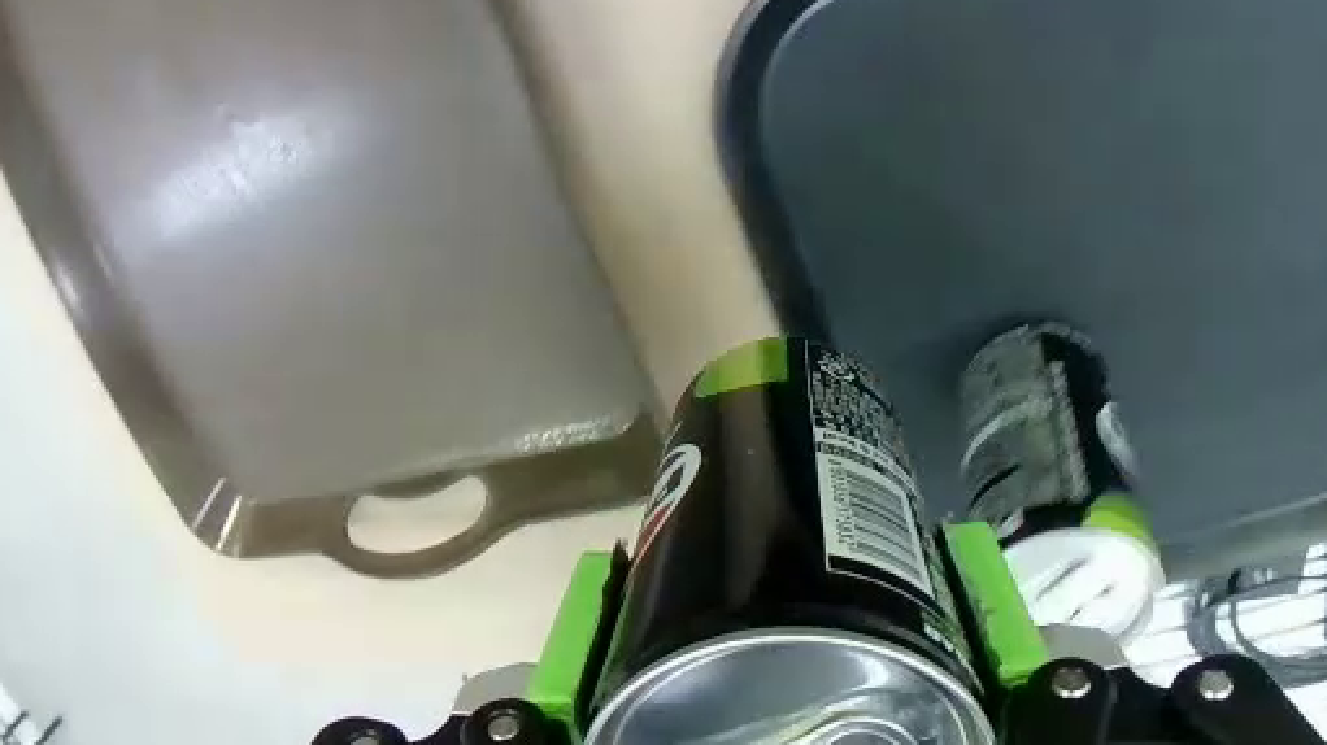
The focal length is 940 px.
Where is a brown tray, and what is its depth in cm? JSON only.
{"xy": [255, 105], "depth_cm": 32.7}
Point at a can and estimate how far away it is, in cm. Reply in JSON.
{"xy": [793, 730], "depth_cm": 10.4}
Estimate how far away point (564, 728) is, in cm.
10.4
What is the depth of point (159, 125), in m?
0.339
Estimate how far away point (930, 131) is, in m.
0.294
